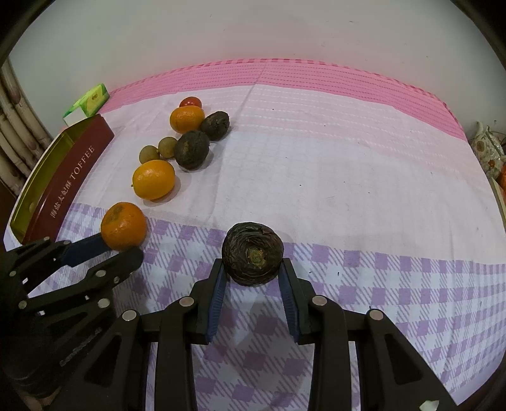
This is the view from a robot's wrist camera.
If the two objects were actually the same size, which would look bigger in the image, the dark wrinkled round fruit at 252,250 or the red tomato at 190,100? the dark wrinkled round fruit
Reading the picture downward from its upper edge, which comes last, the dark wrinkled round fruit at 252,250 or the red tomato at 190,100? the dark wrinkled round fruit
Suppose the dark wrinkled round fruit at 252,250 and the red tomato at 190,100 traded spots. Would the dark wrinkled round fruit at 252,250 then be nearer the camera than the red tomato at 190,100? no
